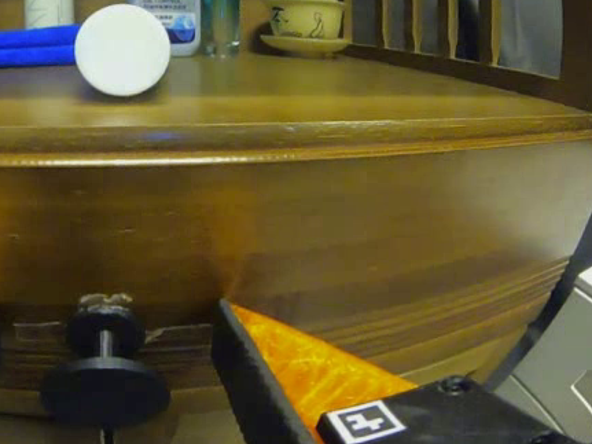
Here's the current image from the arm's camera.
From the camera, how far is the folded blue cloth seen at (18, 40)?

Around 23.5 cm.

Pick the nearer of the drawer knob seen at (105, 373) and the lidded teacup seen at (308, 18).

The drawer knob.

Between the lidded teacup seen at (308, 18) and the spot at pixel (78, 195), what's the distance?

Around 33.3 cm.

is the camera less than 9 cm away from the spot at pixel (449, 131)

Nope.

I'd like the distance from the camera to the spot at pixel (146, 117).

Around 12.8 cm.

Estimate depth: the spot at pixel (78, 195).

Around 11.4 cm.

